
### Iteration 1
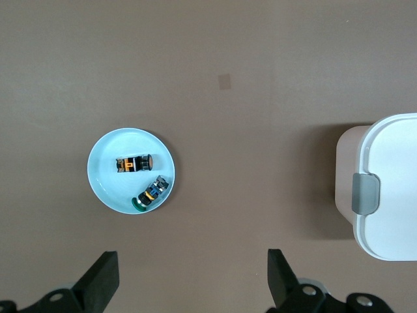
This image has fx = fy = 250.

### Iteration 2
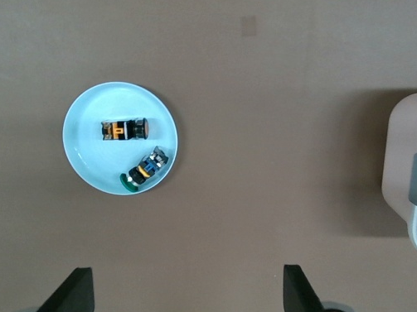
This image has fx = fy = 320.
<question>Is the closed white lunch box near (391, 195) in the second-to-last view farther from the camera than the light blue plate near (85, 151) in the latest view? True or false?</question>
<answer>False.</answer>
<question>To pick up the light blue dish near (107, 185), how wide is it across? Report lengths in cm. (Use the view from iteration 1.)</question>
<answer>About 18.4 cm.</answer>
